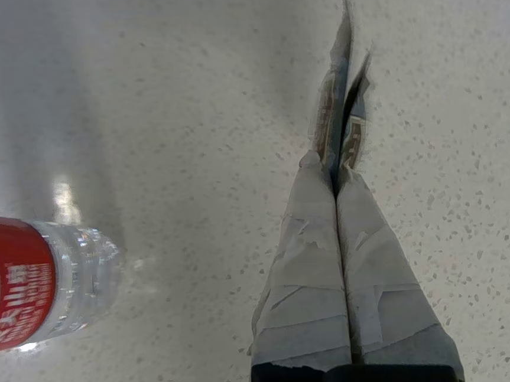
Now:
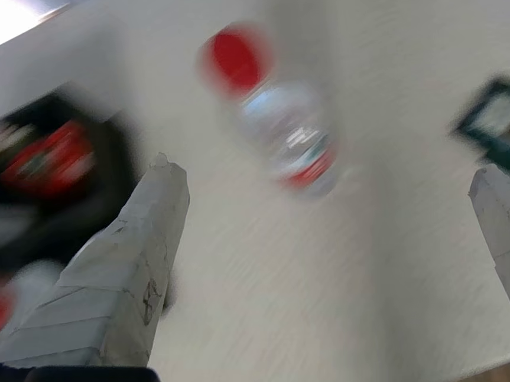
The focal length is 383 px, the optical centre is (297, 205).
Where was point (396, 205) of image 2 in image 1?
[217, 301]
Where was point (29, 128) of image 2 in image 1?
out of view
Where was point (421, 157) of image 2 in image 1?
[240, 215]
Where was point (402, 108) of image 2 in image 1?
[200, 140]
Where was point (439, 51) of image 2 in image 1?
[240, 38]
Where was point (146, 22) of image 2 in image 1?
out of view
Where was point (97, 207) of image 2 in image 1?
out of view
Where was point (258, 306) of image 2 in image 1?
out of view
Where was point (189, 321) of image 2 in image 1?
out of view
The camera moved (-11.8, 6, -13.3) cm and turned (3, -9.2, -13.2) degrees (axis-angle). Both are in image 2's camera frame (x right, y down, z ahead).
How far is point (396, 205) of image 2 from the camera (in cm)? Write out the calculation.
Match in image 1: (217, 301)
Lens distortion: small
With the camera's turn undone = (217, 301) rotated by (-3, 9.2, 13.2) degrees = (257, 306)
Disparity in x = 257 - 396 = -139 px
Pixels from centre = 257 - 297 = -40 px
Depth = (focal length × move right - pixels from centre × move ahead) / disparity = (383 × (-11.8) - (-40) × (-13.3)) / (-139) = (-4519.4 - 532) / (-139) = -5051.4 / (-139) = 36.3 cm
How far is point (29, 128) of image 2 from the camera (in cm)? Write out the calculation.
Match in image 1: out of view, so can't triangulate
Depth ≈ 39.9 cm
